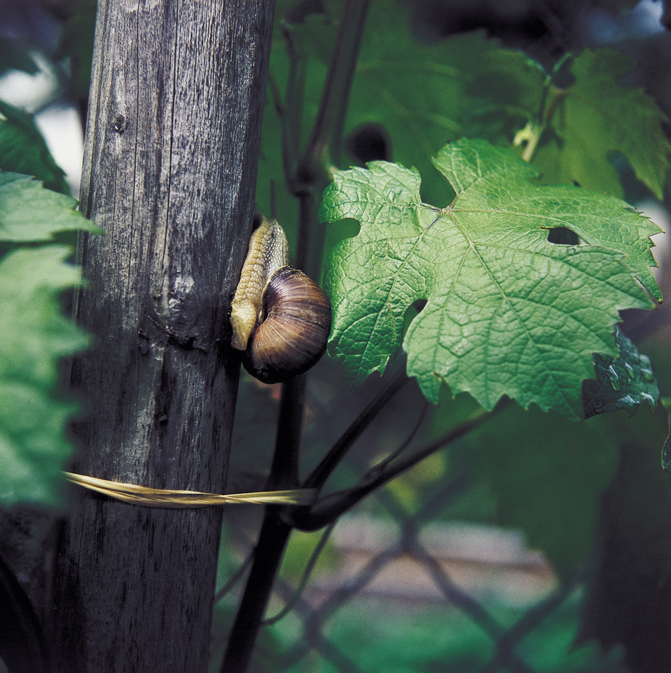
**Question:** What's the camera depth reading for the vine stem at (296, 386) (mm)?
**Answer:** The picture puts the vine stem at (296, 386) at a depth of 305 mm.

**Question:** How far away from the viewer does the yellow straw tie at (188, 496) sit (mm)?
**Answer:** Relative to the camera, the yellow straw tie at (188, 496) sits at a depth of 250 mm.

**Question:** Estimate the distance from the camera to the leaf stem at (379, 478). Give it in mm.
**Answer:** From the lens, the leaf stem at (379, 478) is about 293 mm away.

**Question:** What does the green grape leaf at (478, 279) measure across (mm)?
**Answer:** The green grape leaf at (478, 279) measures 120 mm across.

